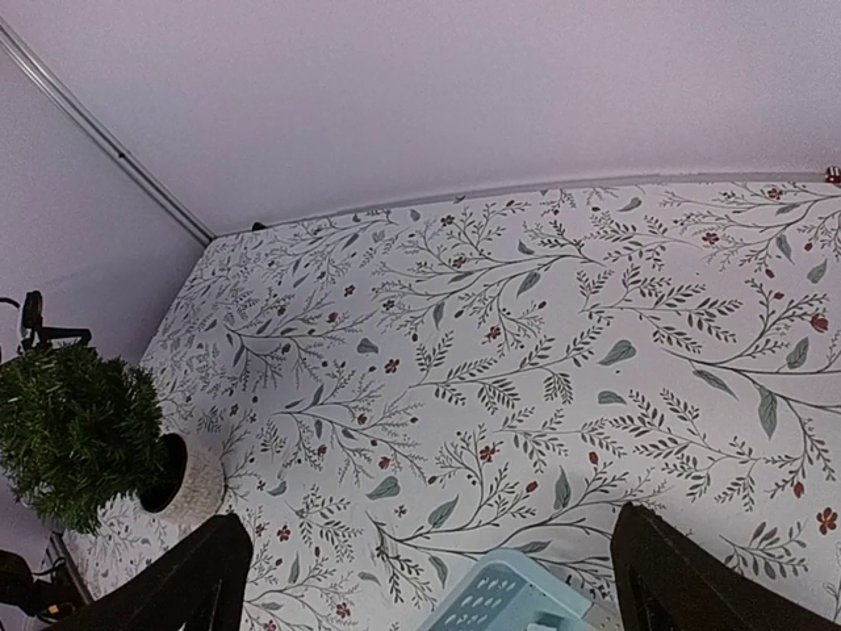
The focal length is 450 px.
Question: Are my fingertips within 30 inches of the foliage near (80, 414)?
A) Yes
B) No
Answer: A

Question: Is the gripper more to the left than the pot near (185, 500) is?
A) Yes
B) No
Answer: B

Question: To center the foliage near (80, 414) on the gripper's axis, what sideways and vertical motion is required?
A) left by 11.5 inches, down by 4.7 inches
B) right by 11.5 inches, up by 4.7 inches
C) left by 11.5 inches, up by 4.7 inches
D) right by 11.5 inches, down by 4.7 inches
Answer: A

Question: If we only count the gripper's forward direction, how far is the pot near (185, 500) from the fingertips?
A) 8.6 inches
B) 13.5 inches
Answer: A

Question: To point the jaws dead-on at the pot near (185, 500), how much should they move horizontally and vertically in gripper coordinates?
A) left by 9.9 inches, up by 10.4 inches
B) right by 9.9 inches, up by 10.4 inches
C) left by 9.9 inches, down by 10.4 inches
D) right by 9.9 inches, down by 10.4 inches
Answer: C

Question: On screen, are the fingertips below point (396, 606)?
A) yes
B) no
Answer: B

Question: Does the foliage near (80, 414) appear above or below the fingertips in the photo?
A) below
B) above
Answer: B

